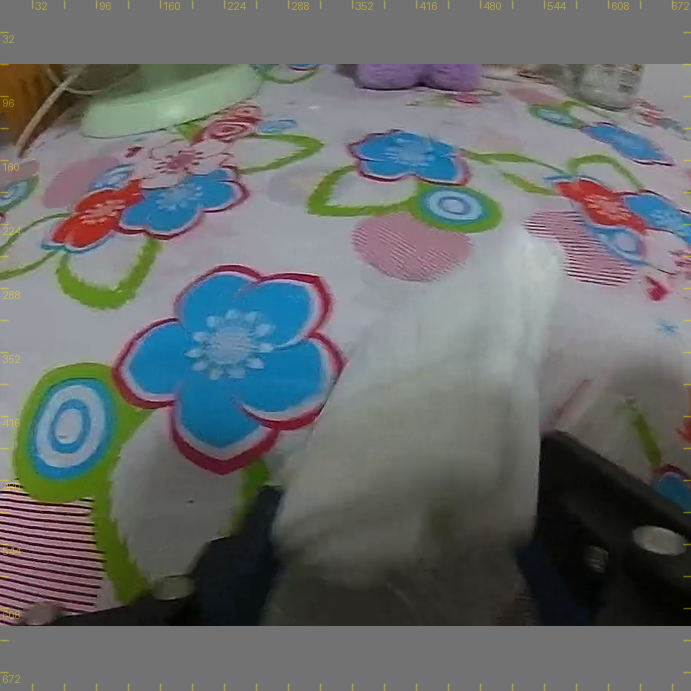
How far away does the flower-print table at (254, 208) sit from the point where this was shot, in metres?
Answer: ~0.233 meters
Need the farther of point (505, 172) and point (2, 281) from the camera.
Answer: Point (505, 172)
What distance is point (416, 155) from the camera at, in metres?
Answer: ~0.277 meters
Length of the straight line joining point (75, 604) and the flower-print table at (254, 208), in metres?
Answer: ~0.193 meters
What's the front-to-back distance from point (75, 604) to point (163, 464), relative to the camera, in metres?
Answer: ~0.032 meters
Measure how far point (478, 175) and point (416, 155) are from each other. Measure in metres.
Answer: ~0.042 meters
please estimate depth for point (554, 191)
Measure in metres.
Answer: ~0.253 meters
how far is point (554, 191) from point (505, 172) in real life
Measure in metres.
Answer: ~0.033 meters
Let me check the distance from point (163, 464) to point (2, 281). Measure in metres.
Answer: ~0.163 meters
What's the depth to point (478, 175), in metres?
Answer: ~0.261 meters
